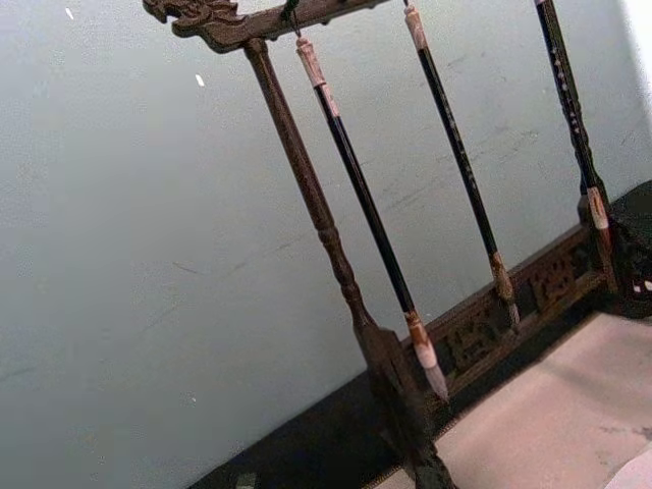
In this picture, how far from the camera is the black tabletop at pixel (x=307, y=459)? Depth: 0.362 m.
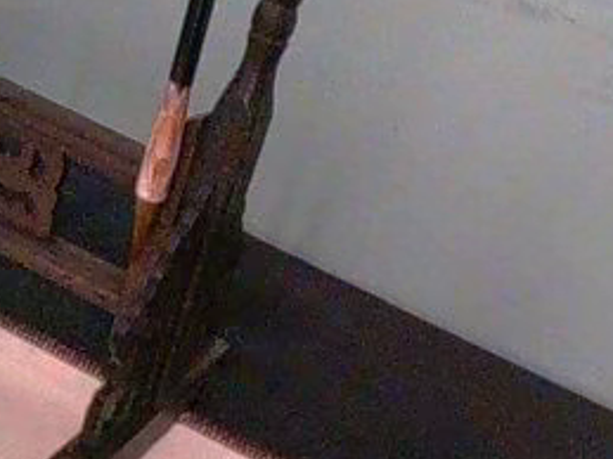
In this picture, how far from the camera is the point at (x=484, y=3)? Depth: 0.423 m.
